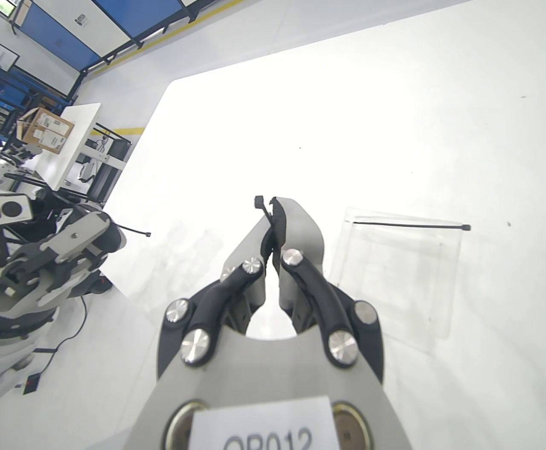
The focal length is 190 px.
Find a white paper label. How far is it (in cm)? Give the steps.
Pixel: (294, 424)
Edges: (192, 423), (334, 423)
Size in pixels = 334 - 192 = 142 px
Actual size ~ 3.3 cm
Distance = focal length * actual size / size in pixels = 190 * 3.3 / 142 = 4.4 cm
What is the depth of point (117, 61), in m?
2.800
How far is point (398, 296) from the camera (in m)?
0.195
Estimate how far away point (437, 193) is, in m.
0.208
